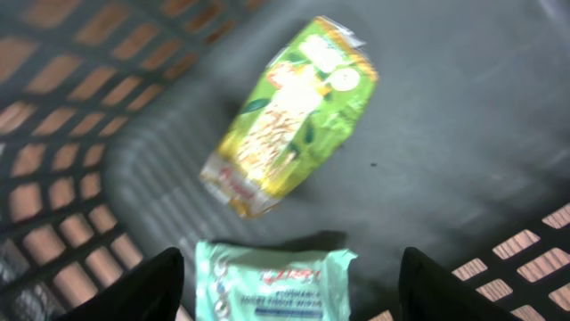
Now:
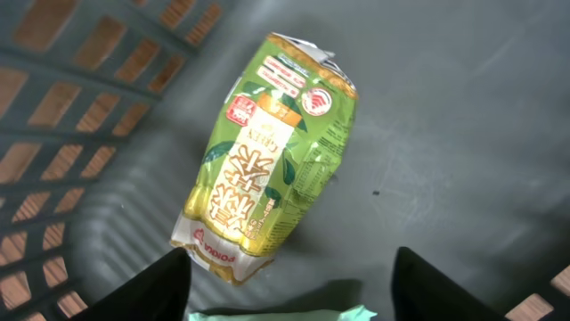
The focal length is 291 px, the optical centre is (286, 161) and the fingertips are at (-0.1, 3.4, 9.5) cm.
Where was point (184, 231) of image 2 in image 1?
[214, 167]
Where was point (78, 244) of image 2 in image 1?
[110, 168]
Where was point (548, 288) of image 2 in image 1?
[488, 255]
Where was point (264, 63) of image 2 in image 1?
[308, 40]
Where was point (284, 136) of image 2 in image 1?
[312, 103]
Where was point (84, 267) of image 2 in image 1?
[112, 189]
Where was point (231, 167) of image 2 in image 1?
[264, 121]
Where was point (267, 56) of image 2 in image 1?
[312, 35]
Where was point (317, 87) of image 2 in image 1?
[347, 68]
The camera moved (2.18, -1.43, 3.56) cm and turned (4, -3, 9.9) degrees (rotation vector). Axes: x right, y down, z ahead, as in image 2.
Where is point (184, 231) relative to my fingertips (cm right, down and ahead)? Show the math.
In image 1: (214, 167)
Lens distortion: small
Without the rotation = (214, 167) rotated by (-4, 3, -9.9) degrees = (233, 198)
Parallax in x = 233 - 184 = 49 px
Pixels from centre = 233 - 286 = -53 px
Depth = (focal length × move right - pixels from centre × move ahead) / parallax = (291 × 2.18 - (-53) × 3.56) / 49 = (634.38 - (-188.68)) / 49 = 823.06 / 49 = 16.8 cm
Right of the camera = (x - centre x) × depth / focal length = (184 - 286) × 16.8 / 291 = -5.9 cm
Down from the camera = (y - centre y) × depth / focal length = (231 - 161) × 16.8 / 291 = 4.0 cm
Offset = (right, down, depth) - fingertips = (-5.9, 4.0, 16.8) - (-0.1, 3.4, 9.5) = (-5.8, 0.6, 7.3) cm
Between the fingers? no
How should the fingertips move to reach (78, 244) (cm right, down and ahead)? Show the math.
In image 1: (110, 168)
Lens distortion: small
Without the rotation = (110, 168) rotated by (-4, 3, -9.9) degrees = (134, 216)
Parallax in x = 134 - 78 = 56 px
Pixels from centre = 134 - 286 = -152 px
Depth = (focal length × move right - pixels from centre × move ahead) / parallax = (291 × 2.18 - (-152) × 3.56) / 56 = (634.38 - (-541.12)) / 56 = 1175.5 / 56 = 21.0 cm
Right of the camera ≈ -15.2 cm
Down from the camera ≈ 6.1 cm
Offset = (right, down, depth) - fingertips = (-15.2, 6.1, 21.0) - (-0.1, 3.4, 9.5) = (-15.1, 2.7, 11.5) cm
Between the fingers? no
